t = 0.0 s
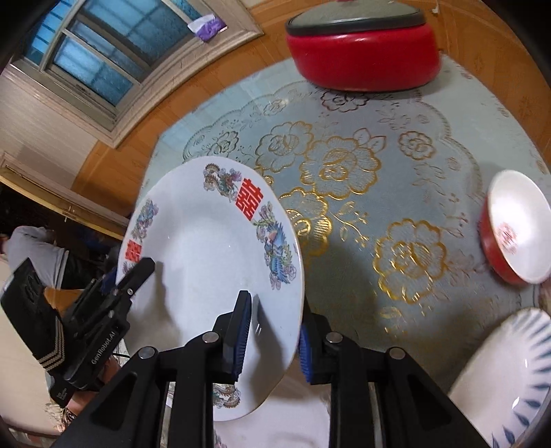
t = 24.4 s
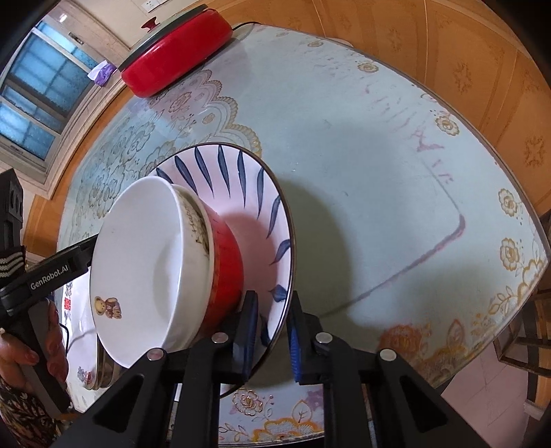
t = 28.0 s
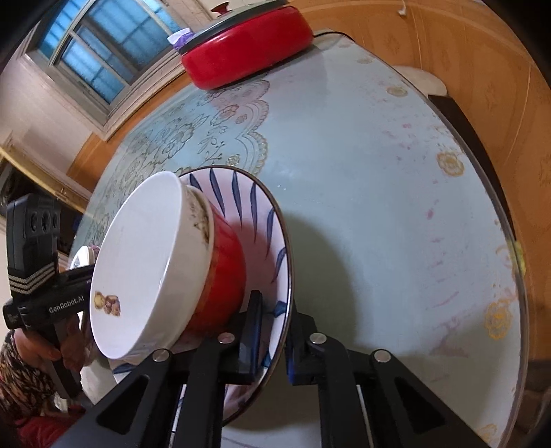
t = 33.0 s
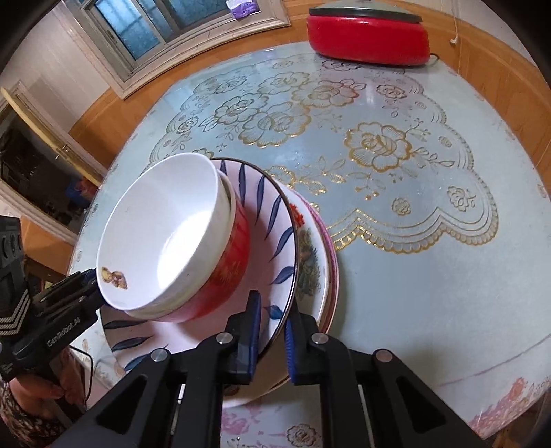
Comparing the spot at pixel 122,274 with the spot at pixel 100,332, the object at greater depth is the spot at pixel 100,332.
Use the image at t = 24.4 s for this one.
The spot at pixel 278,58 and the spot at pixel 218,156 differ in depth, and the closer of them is the spot at pixel 218,156.
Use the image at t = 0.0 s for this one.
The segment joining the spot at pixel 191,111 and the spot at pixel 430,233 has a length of 76.0 centimeters.
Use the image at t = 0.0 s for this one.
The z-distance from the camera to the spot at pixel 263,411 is 19.5 centimeters.
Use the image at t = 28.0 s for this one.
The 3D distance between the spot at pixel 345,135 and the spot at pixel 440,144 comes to 9.5 centimeters.
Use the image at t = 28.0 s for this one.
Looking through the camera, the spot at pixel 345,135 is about 17.7 centimeters away.
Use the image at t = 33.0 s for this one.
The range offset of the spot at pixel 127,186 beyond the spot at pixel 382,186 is 15.8 centimeters.
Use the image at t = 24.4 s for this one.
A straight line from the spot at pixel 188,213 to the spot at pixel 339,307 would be 10.9 centimeters long.
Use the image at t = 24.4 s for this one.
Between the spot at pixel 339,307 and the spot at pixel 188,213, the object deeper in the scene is the spot at pixel 339,307.
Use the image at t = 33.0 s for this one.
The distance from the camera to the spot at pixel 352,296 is 16.1 centimeters.
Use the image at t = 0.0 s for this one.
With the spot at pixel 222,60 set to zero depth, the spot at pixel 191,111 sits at -24.6 centimeters.
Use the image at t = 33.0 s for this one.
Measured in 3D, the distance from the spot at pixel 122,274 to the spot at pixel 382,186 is 24.6 centimeters.
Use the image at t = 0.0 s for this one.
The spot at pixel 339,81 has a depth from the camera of 28.8 centimeters.
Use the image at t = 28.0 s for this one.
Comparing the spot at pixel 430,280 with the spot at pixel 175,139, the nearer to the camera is the spot at pixel 430,280.
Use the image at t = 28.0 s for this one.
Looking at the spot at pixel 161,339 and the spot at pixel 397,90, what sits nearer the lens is the spot at pixel 161,339.
